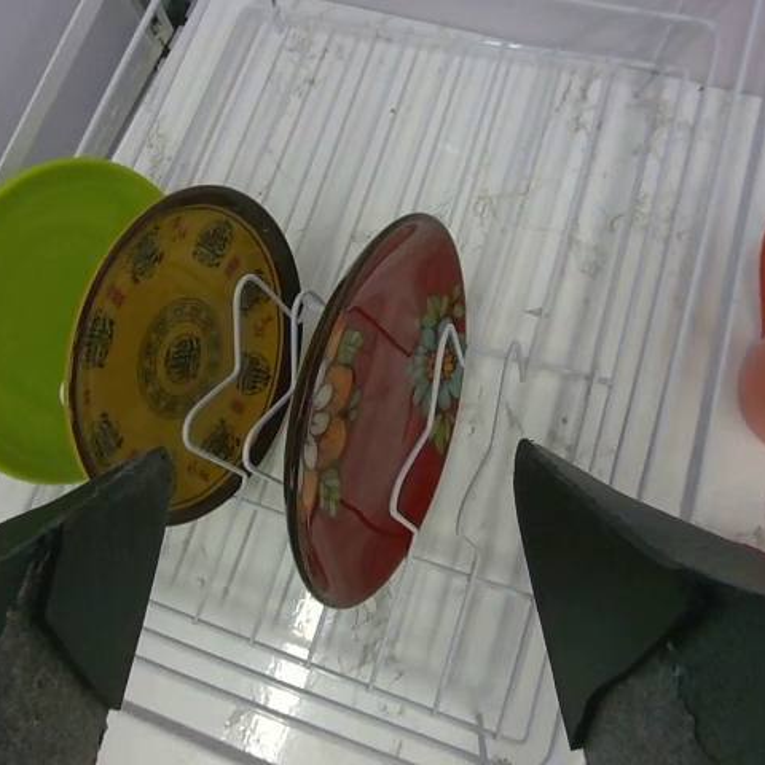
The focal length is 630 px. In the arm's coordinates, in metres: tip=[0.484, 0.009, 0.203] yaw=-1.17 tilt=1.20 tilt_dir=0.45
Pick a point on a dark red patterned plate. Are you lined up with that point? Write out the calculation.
Dark red patterned plate: at (372, 431)
Going straight down, the gripper lands at: (376, 514)
Offset right in the image ≈ 0.000 m
Offset up in the image ≈ 0.030 m
Image right, in the arm's axes = (cos(yaw), sin(yaw)) = (cos(-1.17), sin(-1.17)) = (0.390, -0.921)
Image up, in the arm's axes = (-sin(yaw), cos(yaw)) = (0.921, 0.390)
Move = offset right * image right + offset up * image up = 0.000 * (0.390, -0.921) + 0.030 * (0.921, 0.390) = (0.028, 0.012) m
Target = tip + move = (0.484, 0.009) + (0.028, 0.012) = (0.512, 0.021) m
Distance to move = sqrt(0.028^2 + 0.012^2) = 0.030 m
Lined up (within 0.02 m)? 0.030 >= 0.02, so no
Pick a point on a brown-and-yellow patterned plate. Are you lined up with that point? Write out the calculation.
Brown-and-yellow patterned plate: at (171, 343)
Going straight down, the gripper lands at: (376, 514)
Offset right in the image ≈ -0.088 m
Offset up in the image ≈ 0.074 m
Image right, in the arm's axes = (cos(yaw), sin(yaw)) = (cos(-1.17), sin(-1.17)) = (0.390, -0.921)
Image up, in the arm's axes = (-sin(yaw), cos(yaw)) = (0.921, 0.390)
Move = offset right * image right + offset up * image up = -0.088 * (0.390, -0.921) + 0.074 * (0.921, 0.390) = (0.034, 0.110) m
Target = tip + move = (0.484, 0.009) + (0.034, 0.110) = (0.518, 0.119) m
Distance to move = sqrt(0.034^2 + 0.110^2) = 0.115 m
Lined up (within 0.02 m)? 0.115 >= 0.02, so no
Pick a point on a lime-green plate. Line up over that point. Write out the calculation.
Lime-green plate: at (11, 319)
Going straight down, the gripper lands at: (376, 514)
Offset right in the image ≈ -0.148 m
Offset up in the image ≈ 0.078 m
Image right, in the arm's axes = (cos(yaw), sin(yaw)) = (cos(-1.17), sin(-1.17)) = (0.390, -0.921)
Image up, in the arm's axes = (-sin(yaw), cos(yaw)) = (0.921, 0.390)
Move = offset right * image right + offset up * image up = -0.148 * (0.390, -0.921) + 0.078 * (0.921, 0.390) = (0.014, 0.167) m
Target = tip + move = (0.484, 0.009) + (0.014, 0.167) = (0.498, 0.176) m
Distance to move = sqrt(0.014^2 + 0.167^2) = 0.168 m
Lined up before moving (within 0.02 m)? 0.168 >= 0.02, so no
